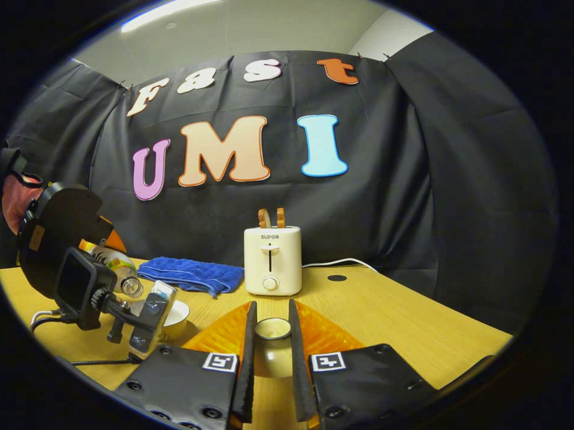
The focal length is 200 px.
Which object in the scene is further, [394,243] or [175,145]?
[175,145]

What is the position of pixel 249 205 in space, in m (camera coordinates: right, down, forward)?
(-0.148, -0.045, 0.741)

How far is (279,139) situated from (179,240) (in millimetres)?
672

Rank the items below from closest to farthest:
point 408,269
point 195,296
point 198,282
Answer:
point 195,296
point 198,282
point 408,269

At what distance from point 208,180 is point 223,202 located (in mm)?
133

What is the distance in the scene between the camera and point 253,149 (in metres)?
0.73

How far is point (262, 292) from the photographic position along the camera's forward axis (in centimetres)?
40.3

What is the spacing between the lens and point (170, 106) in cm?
77.0

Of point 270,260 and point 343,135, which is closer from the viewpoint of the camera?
point 270,260

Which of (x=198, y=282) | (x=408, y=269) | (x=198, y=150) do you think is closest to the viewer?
(x=198, y=282)

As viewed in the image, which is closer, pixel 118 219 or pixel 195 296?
pixel 195 296

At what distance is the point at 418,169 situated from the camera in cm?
63.0

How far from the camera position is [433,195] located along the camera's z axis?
616mm

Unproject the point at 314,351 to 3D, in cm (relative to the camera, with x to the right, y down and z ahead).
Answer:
(1.5, 7.3, 6.8)

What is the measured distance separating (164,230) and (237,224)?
38.3cm

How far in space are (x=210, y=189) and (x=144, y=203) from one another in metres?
0.41

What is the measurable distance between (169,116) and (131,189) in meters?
0.50

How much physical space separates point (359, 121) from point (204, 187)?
0.74m

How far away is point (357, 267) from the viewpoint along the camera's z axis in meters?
0.65

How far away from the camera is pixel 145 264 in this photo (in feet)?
1.56

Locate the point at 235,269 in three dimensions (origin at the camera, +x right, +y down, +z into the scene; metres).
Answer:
(-0.158, 0.194, 0.555)

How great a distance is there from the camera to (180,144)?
2.468 ft

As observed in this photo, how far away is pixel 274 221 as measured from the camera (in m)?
0.73
